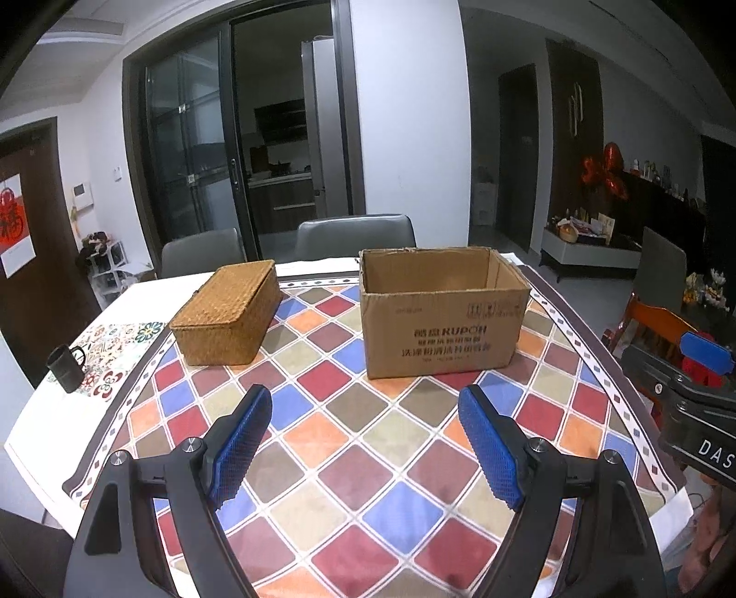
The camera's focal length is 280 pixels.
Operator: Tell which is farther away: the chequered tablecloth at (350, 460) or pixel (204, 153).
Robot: Pixel (204, 153)
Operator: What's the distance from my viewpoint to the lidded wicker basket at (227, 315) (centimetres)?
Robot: 44 centimeters
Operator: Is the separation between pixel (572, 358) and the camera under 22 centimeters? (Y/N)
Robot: N
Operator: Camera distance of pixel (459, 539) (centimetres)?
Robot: 21 centimeters
